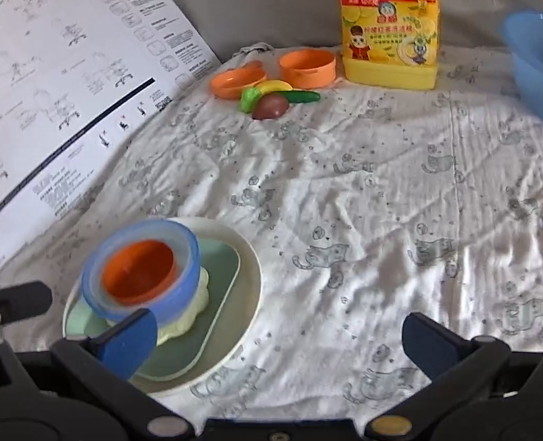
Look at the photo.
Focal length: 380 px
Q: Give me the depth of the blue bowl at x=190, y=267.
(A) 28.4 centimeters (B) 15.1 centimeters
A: (A)
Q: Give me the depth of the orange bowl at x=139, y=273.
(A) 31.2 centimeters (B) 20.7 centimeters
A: (A)
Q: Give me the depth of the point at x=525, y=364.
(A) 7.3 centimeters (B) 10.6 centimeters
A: (A)
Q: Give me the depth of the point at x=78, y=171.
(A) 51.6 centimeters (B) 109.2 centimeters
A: (A)
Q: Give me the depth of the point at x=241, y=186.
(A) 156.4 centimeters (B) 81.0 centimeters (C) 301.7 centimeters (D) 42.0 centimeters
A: (D)
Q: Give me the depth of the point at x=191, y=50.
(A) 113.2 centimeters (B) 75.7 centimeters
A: (B)
